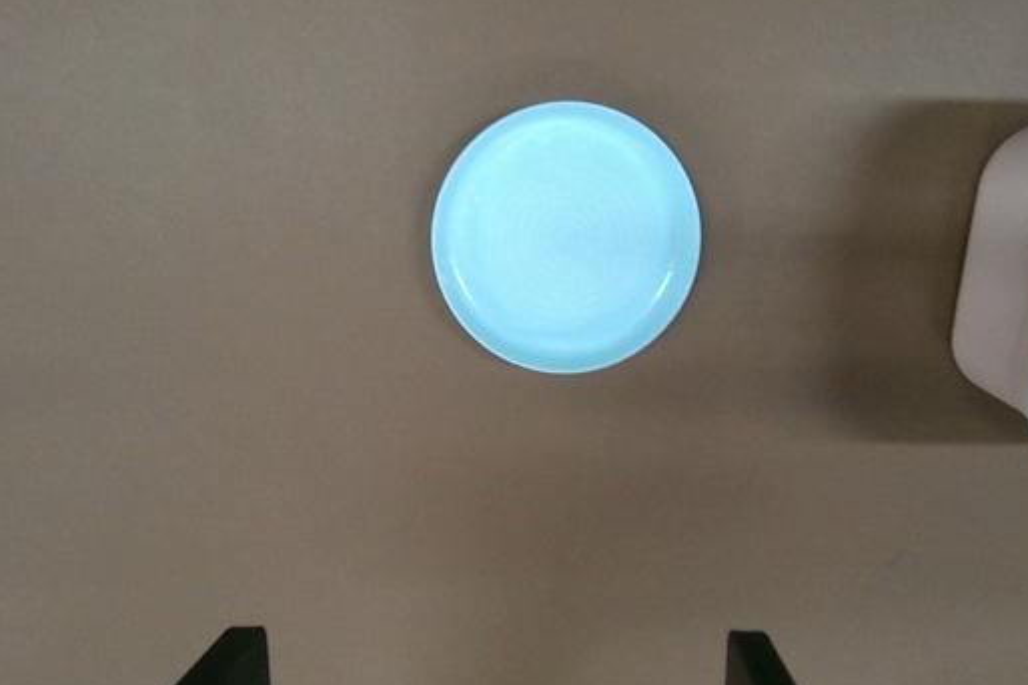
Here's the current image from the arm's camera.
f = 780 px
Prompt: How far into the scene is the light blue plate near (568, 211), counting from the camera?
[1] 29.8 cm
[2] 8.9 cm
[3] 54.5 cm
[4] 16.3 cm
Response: [3] 54.5 cm

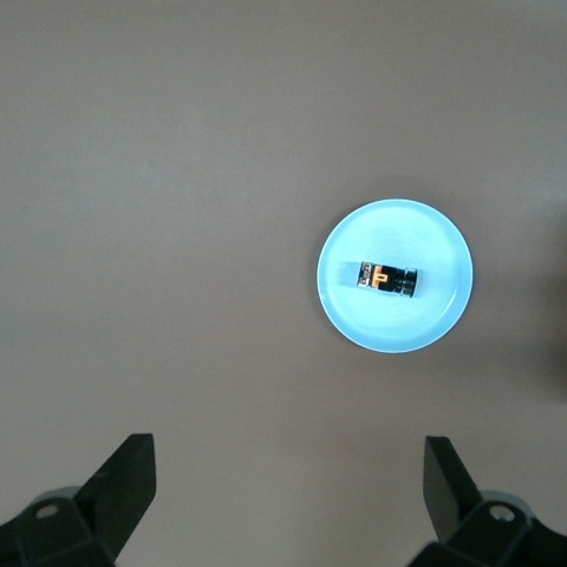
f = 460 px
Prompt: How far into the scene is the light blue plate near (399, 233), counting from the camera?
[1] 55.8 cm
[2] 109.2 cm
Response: [1] 55.8 cm

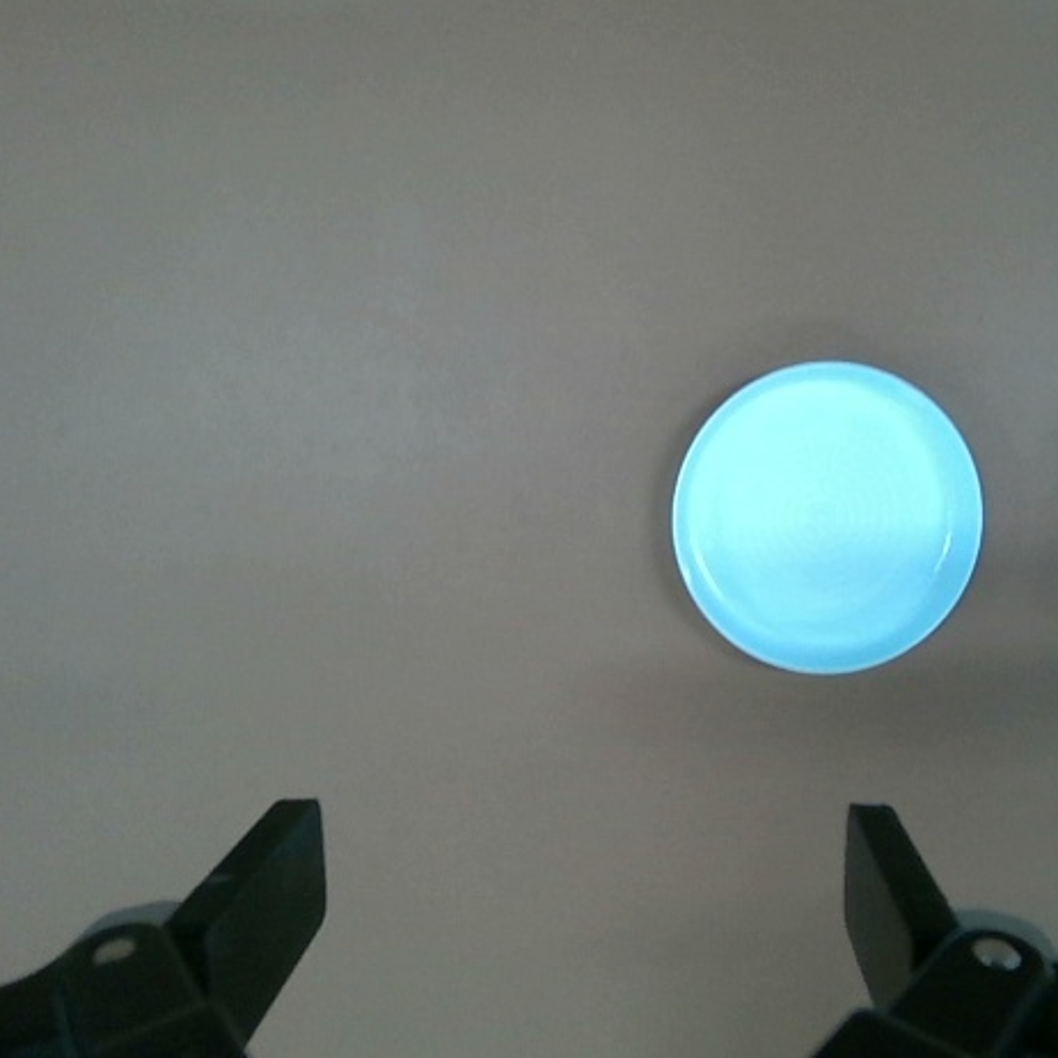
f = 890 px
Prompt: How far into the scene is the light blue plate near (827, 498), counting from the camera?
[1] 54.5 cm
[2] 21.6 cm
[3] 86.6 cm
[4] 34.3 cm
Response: [1] 54.5 cm

